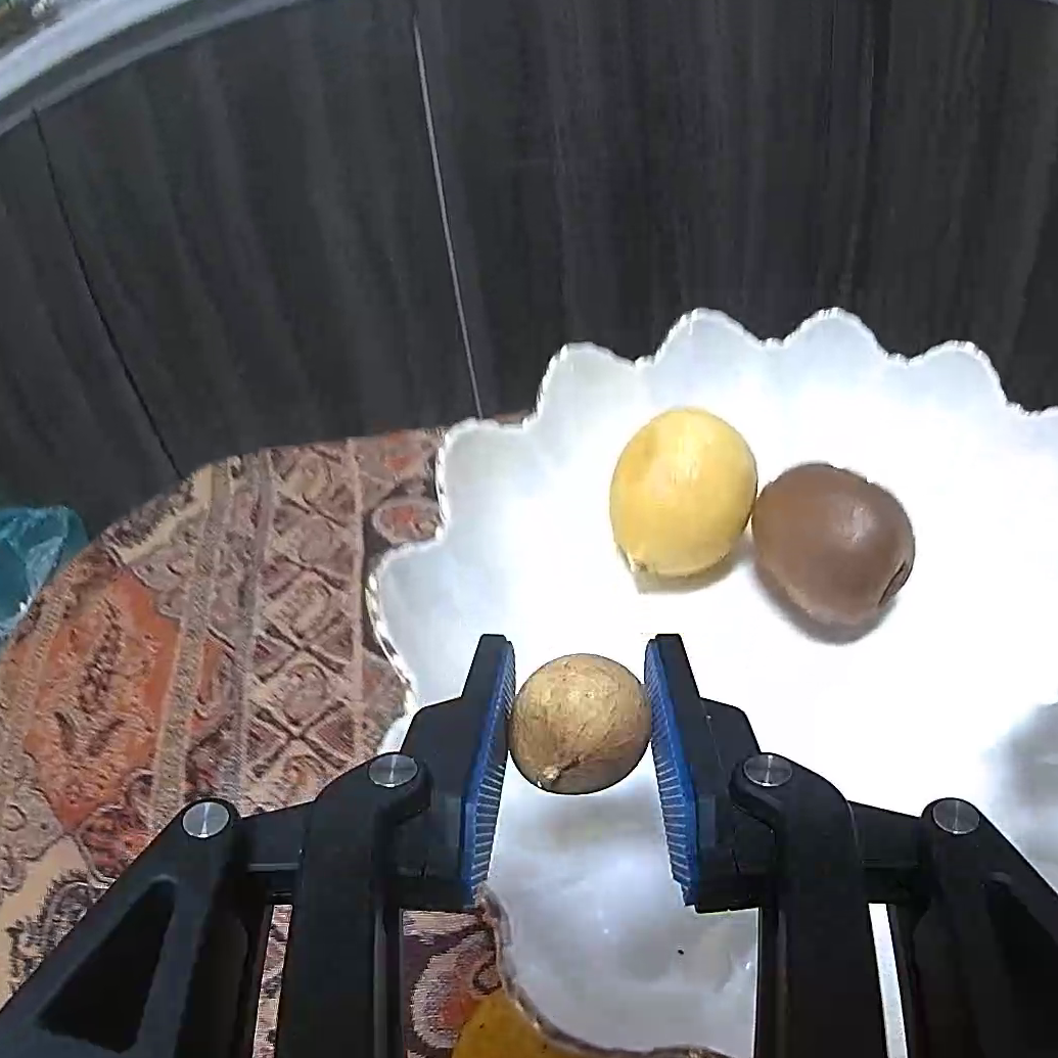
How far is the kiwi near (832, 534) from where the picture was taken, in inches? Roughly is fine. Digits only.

8

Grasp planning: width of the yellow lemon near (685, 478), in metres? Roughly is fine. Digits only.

0.05

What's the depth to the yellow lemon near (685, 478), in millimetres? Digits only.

211

